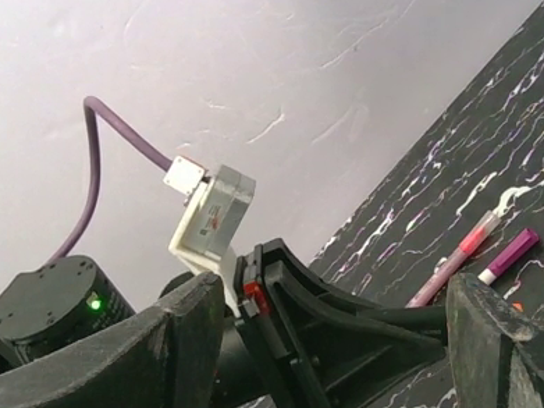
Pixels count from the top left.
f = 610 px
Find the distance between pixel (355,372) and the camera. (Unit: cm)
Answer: 34.6cm.
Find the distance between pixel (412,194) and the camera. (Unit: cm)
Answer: 63.7cm.
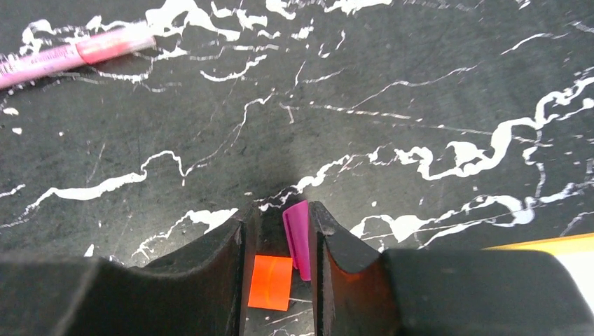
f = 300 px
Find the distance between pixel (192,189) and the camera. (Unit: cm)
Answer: 17.0cm.
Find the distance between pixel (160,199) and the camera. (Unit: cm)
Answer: 16.8cm.
